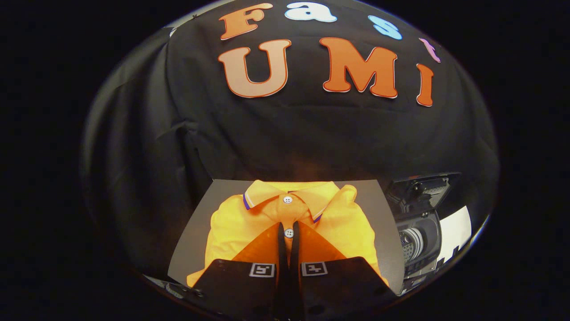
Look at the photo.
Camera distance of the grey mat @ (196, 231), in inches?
Looks like 9.1in.

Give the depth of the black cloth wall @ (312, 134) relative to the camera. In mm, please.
That's 663mm.

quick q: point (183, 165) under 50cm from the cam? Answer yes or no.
No.

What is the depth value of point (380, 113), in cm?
I'd estimate 54.8cm.

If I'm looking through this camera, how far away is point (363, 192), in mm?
About 306mm from the camera.

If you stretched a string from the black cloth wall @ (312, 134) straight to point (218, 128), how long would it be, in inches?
About 19.2in apart.

